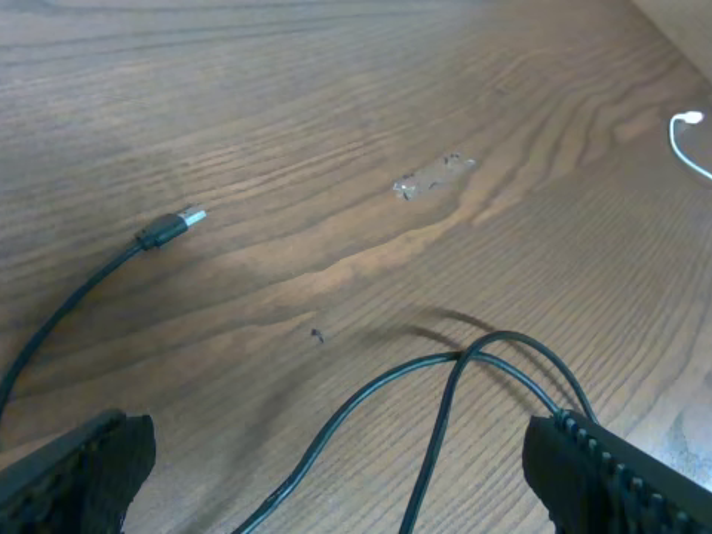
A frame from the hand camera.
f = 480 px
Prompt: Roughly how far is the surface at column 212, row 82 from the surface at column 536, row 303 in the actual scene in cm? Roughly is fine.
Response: about 25 centimetres

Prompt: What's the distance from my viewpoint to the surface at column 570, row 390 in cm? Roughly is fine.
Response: about 30 centimetres

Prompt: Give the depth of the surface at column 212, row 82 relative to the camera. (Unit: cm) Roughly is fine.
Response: about 30 centimetres

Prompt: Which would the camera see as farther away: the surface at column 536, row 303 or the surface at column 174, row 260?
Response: the surface at column 536, row 303

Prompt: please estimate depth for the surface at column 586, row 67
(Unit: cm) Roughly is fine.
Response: about 51 centimetres

